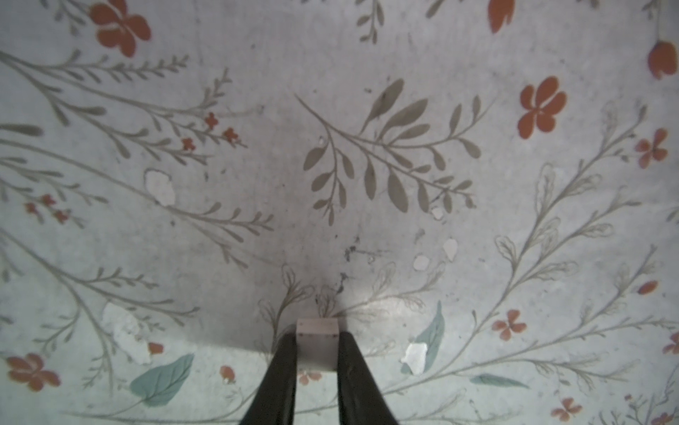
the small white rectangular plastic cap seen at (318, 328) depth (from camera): 3.5 in
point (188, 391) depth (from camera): 3.9 in
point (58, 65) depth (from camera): 2.6 in
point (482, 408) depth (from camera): 4.3 in
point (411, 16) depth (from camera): 2.6 in
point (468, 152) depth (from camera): 3.0 in
